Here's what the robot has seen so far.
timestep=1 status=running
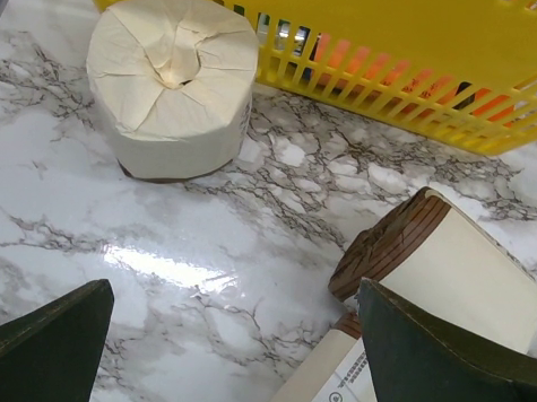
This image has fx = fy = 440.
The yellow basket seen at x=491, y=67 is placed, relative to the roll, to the right in this shot.
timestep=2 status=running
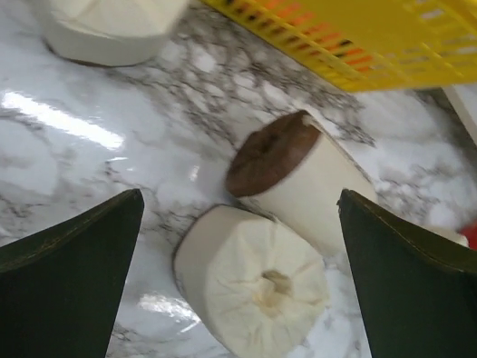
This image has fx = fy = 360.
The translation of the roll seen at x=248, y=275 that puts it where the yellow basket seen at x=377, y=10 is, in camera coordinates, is 0.099m to the right, 0.207m up and 0.011m back.
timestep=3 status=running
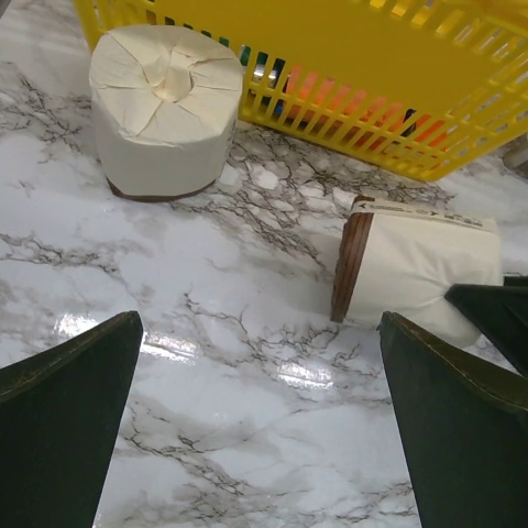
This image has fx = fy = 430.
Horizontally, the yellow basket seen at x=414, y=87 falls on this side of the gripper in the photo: right
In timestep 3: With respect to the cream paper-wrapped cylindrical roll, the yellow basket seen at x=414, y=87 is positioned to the right in the frame.
